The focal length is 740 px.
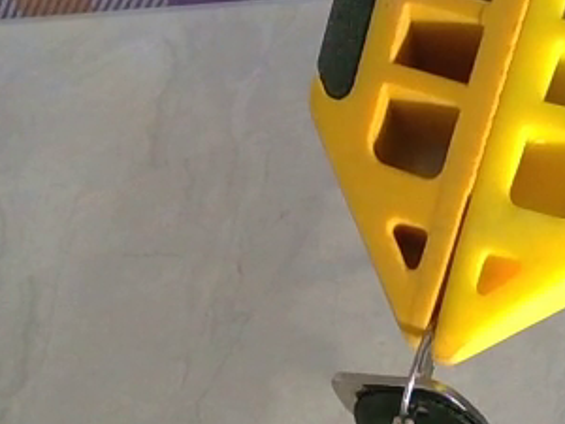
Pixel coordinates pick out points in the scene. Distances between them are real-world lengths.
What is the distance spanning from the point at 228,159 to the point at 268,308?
0.146 metres

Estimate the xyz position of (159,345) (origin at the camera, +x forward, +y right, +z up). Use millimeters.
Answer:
(463, -74, -82)

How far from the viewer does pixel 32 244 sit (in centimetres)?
55.5

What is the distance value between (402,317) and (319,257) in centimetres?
38.1

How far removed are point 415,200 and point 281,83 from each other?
526 millimetres

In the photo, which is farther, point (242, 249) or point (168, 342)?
point (242, 249)

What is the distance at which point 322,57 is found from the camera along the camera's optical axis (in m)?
0.100

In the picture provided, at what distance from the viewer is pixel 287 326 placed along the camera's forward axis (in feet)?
1.464

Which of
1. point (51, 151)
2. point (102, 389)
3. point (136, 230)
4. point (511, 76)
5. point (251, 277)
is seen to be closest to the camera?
point (511, 76)

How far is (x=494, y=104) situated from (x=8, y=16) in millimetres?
891

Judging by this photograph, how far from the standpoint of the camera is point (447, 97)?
9.3 centimetres

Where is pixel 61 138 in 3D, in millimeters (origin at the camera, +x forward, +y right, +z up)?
(634, -176, 58)

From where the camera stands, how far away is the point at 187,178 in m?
0.562

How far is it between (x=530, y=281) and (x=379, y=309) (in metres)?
0.349

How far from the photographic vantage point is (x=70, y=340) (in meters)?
0.484

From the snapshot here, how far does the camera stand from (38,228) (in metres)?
0.564

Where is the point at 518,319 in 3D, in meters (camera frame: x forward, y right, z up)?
(0.096, 0.032, -0.014)

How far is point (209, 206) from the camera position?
535 millimetres

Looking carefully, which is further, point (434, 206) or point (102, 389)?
point (102, 389)

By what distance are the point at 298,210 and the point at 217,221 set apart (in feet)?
0.188

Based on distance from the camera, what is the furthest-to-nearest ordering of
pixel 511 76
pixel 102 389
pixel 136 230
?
1. pixel 136 230
2. pixel 102 389
3. pixel 511 76

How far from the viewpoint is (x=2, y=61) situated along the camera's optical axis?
2.426ft
